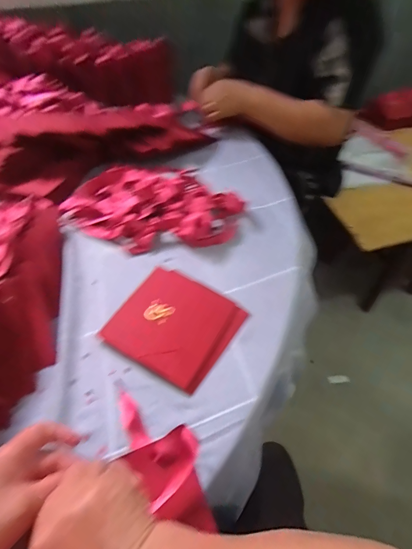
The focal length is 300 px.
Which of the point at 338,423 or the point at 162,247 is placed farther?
the point at 338,423

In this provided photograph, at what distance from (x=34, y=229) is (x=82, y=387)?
25.5 centimetres

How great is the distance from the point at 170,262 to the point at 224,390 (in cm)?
21.5

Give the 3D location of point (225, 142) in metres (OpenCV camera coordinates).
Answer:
(0.045, -0.311, 0.705)

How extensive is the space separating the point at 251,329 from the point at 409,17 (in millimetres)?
1464

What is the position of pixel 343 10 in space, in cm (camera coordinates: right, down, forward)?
(30.5, -58.7, 66.8)

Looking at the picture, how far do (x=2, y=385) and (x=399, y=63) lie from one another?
5.371 ft

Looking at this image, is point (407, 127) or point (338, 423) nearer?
point (338, 423)

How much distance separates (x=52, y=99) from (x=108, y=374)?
80.6cm

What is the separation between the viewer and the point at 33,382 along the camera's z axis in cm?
36.4

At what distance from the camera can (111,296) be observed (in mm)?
470

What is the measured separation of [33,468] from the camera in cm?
26.4

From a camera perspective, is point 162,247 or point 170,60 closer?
point 162,247

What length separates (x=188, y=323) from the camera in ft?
1.336

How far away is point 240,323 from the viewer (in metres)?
0.414

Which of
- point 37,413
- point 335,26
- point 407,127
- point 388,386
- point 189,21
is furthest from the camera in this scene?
point 407,127

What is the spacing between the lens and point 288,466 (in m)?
0.713

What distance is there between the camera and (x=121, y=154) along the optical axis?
27.45 inches

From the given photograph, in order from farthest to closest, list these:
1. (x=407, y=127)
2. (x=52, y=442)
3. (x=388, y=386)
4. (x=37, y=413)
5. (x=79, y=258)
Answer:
(x=407, y=127) → (x=388, y=386) → (x=79, y=258) → (x=37, y=413) → (x=52, y=442)

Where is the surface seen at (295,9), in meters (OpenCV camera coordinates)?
(0.218, -0.647, 0.735)

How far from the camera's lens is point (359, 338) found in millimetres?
1240

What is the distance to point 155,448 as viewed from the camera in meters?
0.305

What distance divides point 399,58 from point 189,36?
2.923 ft
